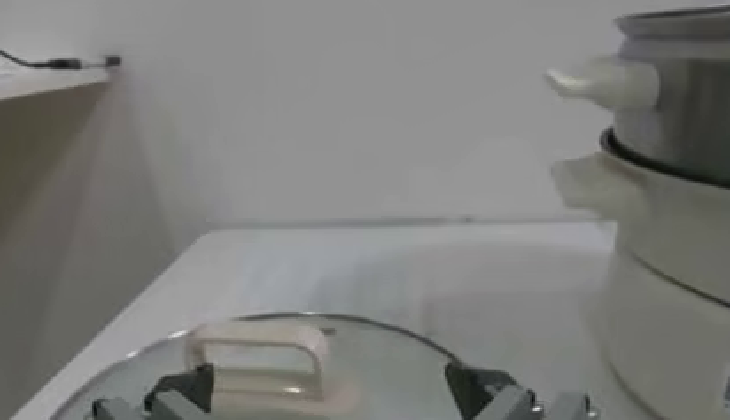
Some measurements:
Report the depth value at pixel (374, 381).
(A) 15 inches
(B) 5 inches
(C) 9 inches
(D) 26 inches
A
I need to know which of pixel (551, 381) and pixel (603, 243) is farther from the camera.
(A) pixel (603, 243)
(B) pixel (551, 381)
A
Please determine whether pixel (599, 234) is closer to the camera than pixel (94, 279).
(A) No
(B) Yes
B
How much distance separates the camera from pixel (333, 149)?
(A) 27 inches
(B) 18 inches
A
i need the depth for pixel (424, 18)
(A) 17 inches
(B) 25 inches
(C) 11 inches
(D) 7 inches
B
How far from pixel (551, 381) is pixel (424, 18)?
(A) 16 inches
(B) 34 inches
A
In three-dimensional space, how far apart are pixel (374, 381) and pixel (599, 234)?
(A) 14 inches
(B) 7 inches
A
